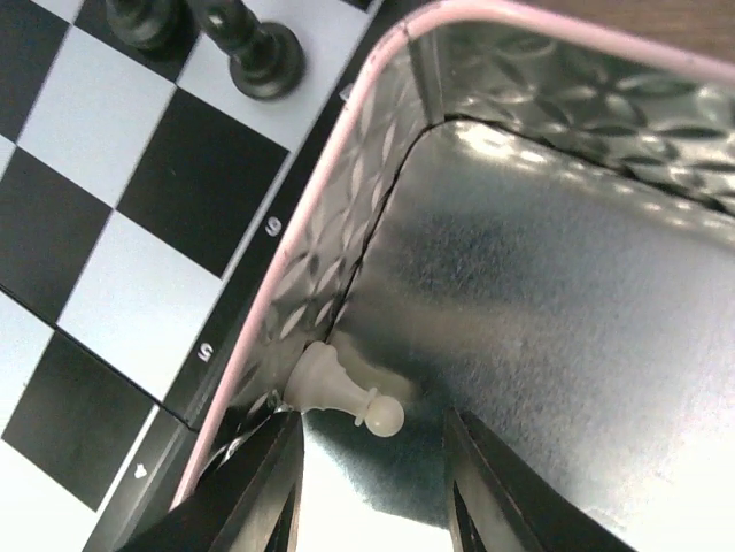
alignment move for the white pawn located at (319,384)? Reply in plain English.
Answer:
Just 12 millimeters left and 5 millimeters up.
gripper pushed 24 millimeters where it points... still short of the white pawn located at (319,384)? Return a boolean.
Answer:
false
